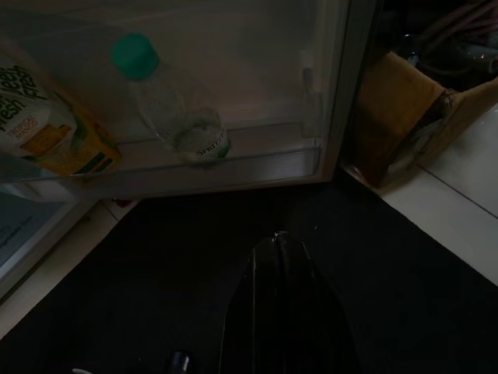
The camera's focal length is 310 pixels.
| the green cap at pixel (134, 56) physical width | 0.03 metres |
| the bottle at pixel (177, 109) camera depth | 0.27 metres |
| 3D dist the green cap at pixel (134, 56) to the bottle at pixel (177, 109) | 0.06 metres |
